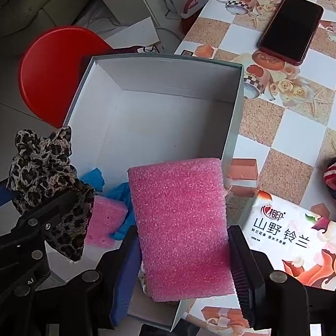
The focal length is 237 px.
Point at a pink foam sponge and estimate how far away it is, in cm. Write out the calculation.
Position in the image: (180, 227)
Endpoints: (138, 235), (226, 224)
Apparent size = √((226 − 138)² + (235 − 224)²) = 89 px
Physical size ≈ 4.2 cm
Distance from the camera = focal length × physical size / apparent size = 237 × 4.2 / 89 = 11.2 cm
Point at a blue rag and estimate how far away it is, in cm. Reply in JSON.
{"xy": [121, 196], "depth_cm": 31.4}
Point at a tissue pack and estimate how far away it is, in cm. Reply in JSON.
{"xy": [298, 246], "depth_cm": 21.5}
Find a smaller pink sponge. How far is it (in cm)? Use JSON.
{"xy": [105, 221], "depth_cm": 29.5}
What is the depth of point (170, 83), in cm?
31.4
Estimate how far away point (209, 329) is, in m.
0.277
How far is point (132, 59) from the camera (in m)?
0.273
